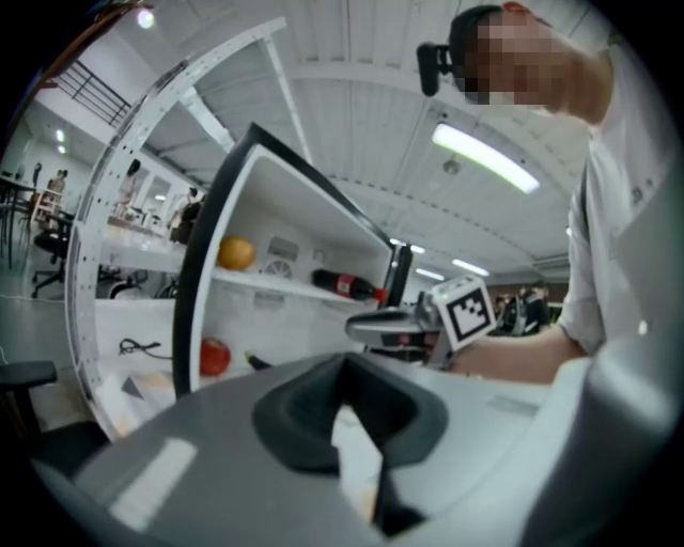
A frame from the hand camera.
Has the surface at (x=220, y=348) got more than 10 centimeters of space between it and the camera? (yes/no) Yes.
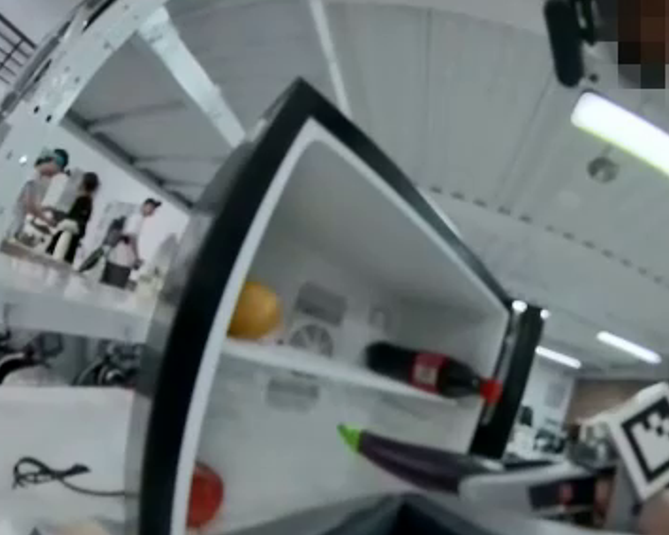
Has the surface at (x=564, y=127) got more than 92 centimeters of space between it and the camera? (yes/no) Yes.
